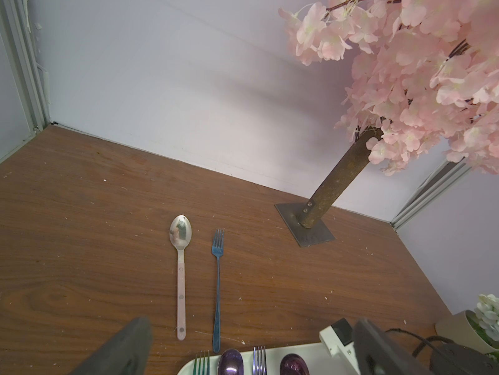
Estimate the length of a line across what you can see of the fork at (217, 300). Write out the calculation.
True size ≈ 22.0 cm
Edge pixels: (217, 229), (217, 352)
Size in pixels = 352 − 229 = 123 px
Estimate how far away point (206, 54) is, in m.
0.481
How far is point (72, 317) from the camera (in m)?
0.283
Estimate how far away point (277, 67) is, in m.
0.512
